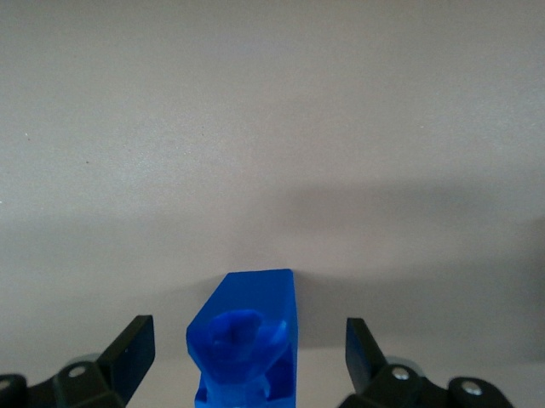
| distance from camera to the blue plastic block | 14.8 cm |
